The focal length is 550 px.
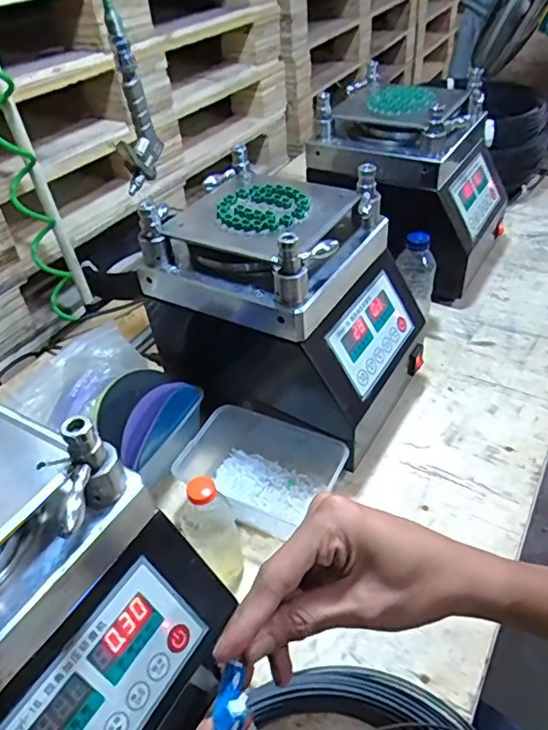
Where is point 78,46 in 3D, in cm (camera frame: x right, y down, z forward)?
(-34.0, -55.6, 97.5)

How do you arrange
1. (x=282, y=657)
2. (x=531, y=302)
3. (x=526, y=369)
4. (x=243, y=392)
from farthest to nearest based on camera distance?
1. (x=531, y=302)
2. (x=526, y=369)
3. (x=243, y=392)
4. (x=282, y=657)

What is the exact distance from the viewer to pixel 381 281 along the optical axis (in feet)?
2.152

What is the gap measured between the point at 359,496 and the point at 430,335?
326mm

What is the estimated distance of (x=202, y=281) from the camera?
589mm

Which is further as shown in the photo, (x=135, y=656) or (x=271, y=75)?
(x=271, y=75)

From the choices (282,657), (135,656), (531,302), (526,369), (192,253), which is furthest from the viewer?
(531,302)

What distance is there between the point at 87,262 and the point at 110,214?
10.3cm

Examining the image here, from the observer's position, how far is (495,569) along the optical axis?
11.75 inches

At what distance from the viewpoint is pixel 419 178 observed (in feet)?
2.696

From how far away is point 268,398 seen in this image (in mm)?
668

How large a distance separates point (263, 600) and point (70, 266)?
80.4 cm

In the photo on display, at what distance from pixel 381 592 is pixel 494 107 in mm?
1111

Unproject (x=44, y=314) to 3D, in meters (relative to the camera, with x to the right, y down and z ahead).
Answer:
(-0.422, -0.093, 1.015)

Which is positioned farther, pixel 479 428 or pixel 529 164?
pixel 529 164

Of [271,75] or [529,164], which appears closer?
[529,164]

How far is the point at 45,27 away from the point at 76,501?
3.432 ft

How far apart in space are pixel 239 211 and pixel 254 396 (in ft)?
0.723

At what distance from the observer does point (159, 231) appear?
597 mm

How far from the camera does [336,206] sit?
0.615 meters

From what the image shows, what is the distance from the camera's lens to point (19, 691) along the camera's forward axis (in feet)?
1.091

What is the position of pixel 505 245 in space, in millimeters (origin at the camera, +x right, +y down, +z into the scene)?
(442, -228, 1040)

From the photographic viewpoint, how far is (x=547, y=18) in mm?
1594
